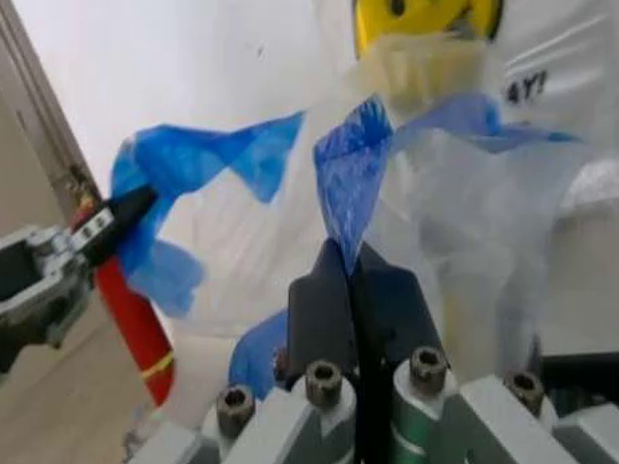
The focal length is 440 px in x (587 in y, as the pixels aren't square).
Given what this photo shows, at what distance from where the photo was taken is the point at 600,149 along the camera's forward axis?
1.320 ft

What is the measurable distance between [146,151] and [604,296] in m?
0.469

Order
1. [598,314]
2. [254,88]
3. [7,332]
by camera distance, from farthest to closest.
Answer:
[254,88] > [598,314] > [7,332]

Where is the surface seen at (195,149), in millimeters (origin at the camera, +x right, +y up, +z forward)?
(-76, 42, 290)

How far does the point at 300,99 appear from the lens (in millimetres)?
589

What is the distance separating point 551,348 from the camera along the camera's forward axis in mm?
517

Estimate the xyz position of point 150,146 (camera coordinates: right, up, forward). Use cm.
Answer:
(-11.1, 4.5, 30.1)

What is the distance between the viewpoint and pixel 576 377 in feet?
1.655

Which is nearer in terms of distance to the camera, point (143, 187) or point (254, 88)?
point (143, 187)

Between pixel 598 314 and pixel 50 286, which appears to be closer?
pixel 50 286

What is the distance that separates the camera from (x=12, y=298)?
0.831 ft

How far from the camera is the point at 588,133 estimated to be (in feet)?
1.321

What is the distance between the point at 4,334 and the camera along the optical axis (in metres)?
0.262

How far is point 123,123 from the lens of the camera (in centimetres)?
81.1

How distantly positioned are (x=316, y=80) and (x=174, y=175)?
305 millimetres

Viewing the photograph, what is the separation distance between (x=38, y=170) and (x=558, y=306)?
2296 mm

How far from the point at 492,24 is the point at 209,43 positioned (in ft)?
1.285

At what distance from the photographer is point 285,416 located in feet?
0.246

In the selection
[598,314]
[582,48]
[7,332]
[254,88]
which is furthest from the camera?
[254,88]

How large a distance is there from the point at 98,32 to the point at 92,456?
79.5 centimetres

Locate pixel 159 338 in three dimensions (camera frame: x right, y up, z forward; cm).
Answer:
(-36.8, -19.6, 104.3)

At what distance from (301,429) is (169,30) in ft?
2.244
